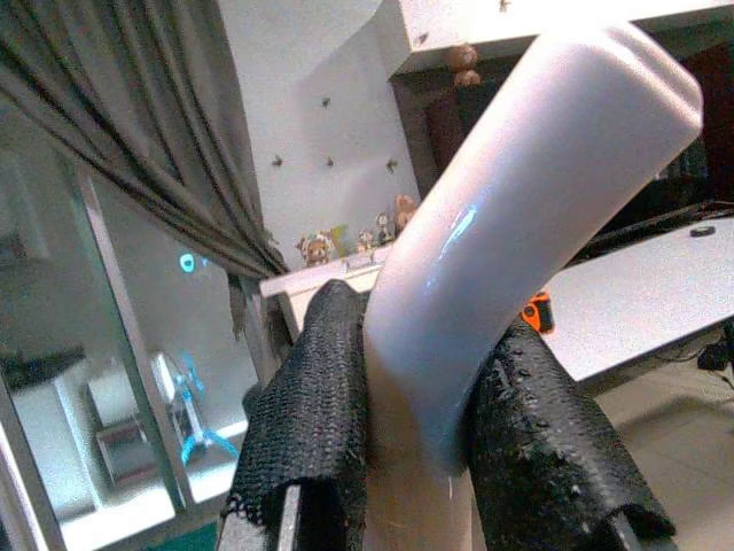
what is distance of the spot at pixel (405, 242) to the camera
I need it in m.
Approximately 0.076 metres.
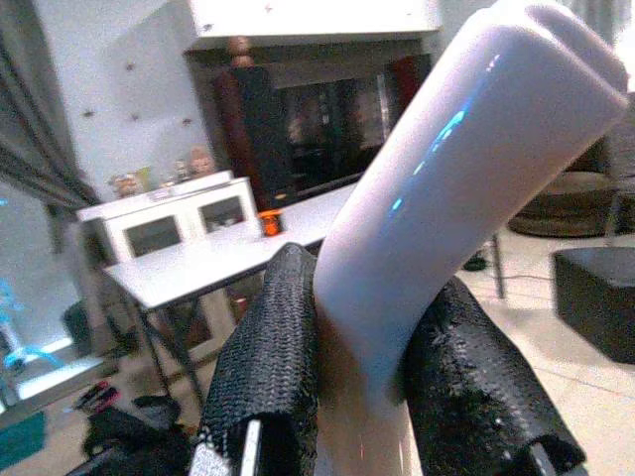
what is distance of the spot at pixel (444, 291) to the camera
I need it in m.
Approximately 0.073 metres.
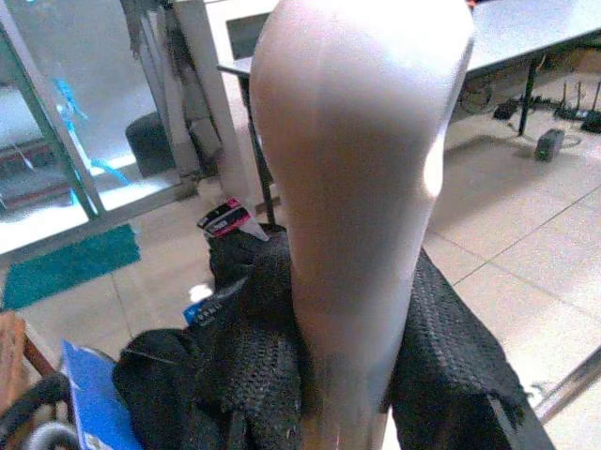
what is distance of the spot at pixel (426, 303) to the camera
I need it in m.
Approximately 0.069 metres.
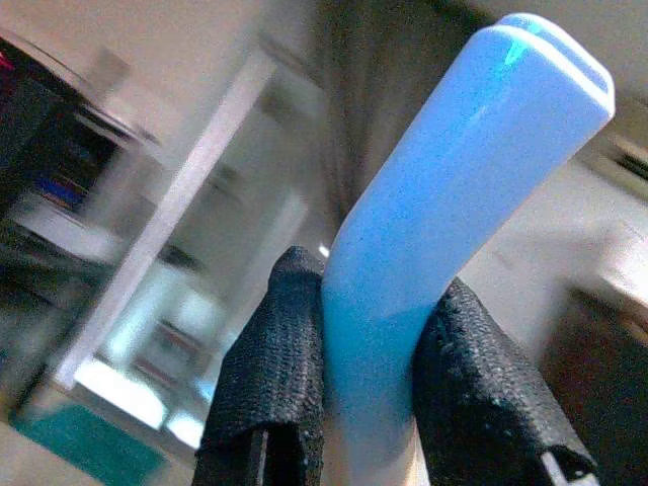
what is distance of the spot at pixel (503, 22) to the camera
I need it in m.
Approximately 0.076 metres.
